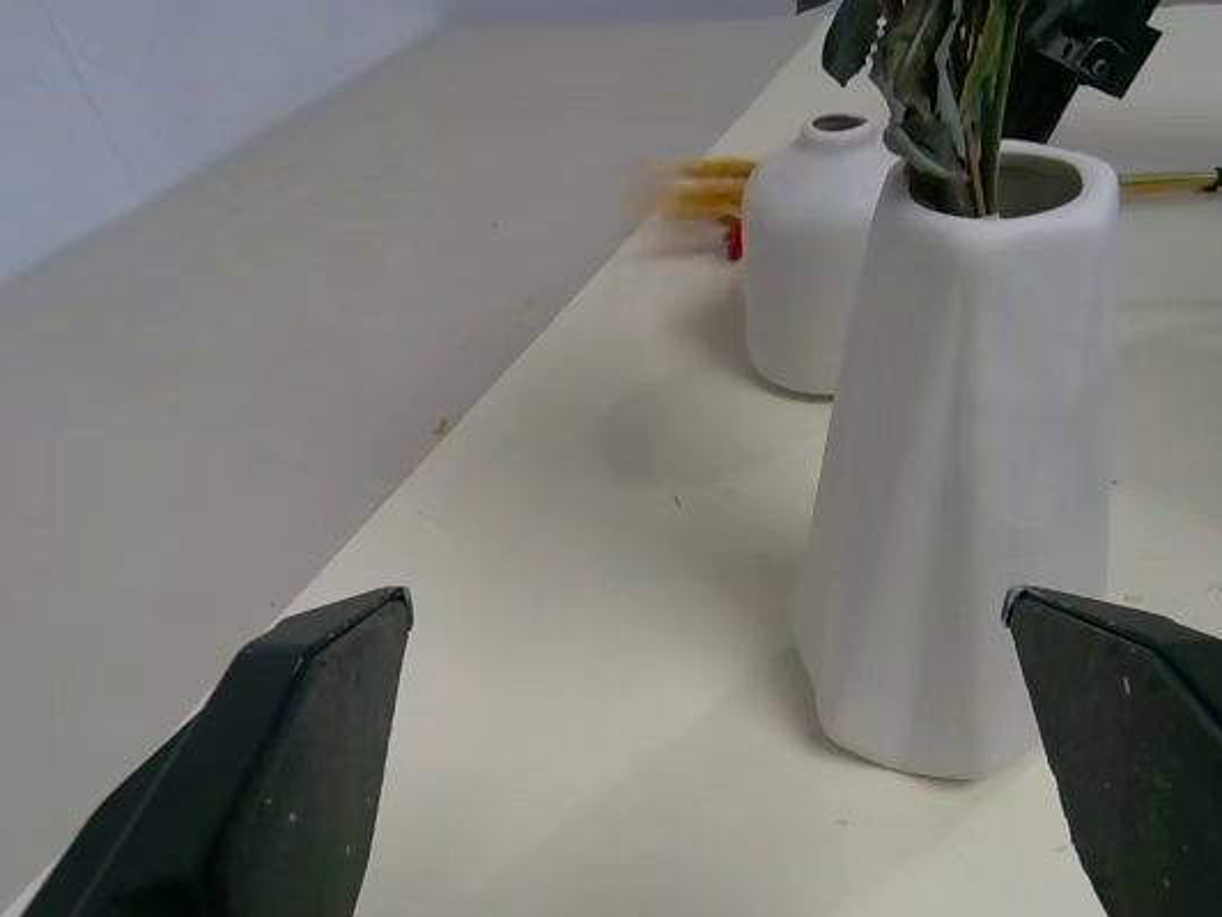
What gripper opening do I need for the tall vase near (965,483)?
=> ~2.2 inches.
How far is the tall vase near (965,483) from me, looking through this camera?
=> ~6.7 inches.
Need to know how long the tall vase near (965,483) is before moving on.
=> ~5.4 inches.
